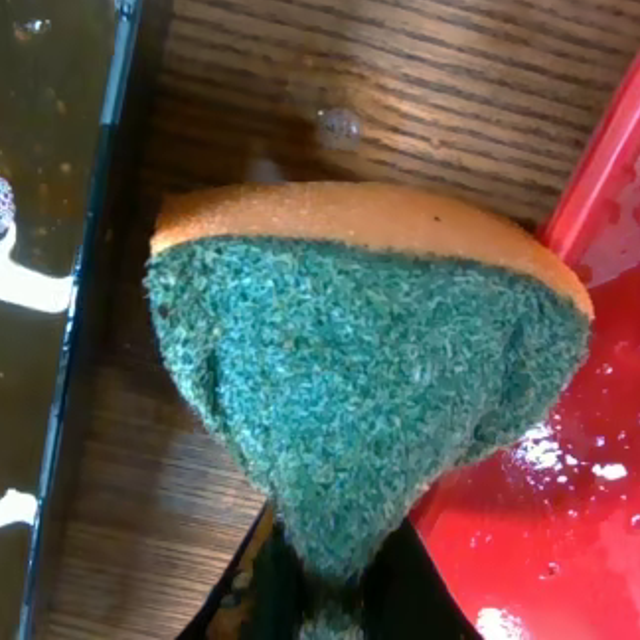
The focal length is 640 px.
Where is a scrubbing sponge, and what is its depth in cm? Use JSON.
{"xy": [372, 317], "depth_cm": 7.0}
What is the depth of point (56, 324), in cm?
11.7
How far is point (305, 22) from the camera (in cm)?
9.3
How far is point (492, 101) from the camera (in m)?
0.098
